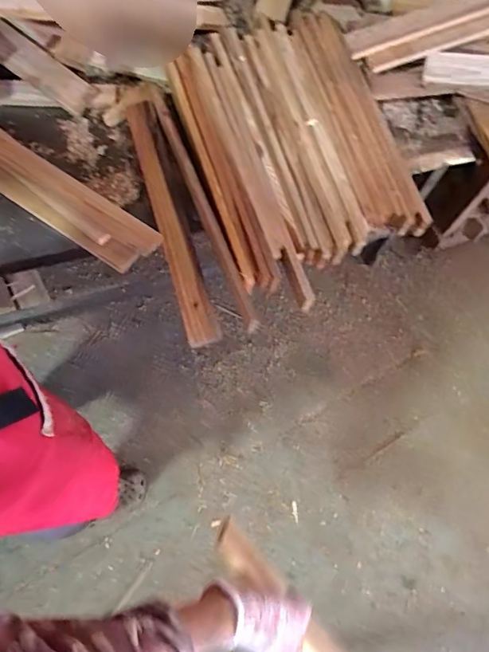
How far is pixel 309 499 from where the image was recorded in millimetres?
1337

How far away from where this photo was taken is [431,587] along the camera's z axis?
127.5 centimetres

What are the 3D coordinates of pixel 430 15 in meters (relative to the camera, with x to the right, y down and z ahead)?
(0.352, -0.587, 0.911)

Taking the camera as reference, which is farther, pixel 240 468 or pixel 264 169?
pixel 240 468

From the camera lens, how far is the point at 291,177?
0.846m

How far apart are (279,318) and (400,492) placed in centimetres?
60.9

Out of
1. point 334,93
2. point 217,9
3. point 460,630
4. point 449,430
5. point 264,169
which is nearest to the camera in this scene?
point 264,169

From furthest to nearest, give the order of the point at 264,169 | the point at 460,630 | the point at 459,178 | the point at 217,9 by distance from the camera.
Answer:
the point at 459,178
the point at 460,630
the point at 217,9
the point at 264,169

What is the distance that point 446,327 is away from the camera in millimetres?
1533

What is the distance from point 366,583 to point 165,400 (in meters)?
0.726

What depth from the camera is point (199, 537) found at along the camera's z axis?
126.0cm

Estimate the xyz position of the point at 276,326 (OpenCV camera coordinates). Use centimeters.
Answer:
(10.0, 0.1, 148.7)

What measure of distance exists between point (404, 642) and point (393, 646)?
0.105ft

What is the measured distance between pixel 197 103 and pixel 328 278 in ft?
2.585

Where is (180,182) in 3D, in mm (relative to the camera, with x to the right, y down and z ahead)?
(-113, -252, 849)

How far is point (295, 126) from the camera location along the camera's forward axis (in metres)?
0.875

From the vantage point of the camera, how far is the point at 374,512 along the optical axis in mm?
1329

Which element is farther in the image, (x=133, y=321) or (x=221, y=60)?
(x=133, y=321)

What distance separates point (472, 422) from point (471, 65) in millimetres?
985

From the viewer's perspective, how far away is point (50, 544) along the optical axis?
1.198m

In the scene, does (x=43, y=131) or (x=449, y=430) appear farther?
(x=449, y=430)

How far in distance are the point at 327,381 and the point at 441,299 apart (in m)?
0.477

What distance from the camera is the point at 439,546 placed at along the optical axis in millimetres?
1312
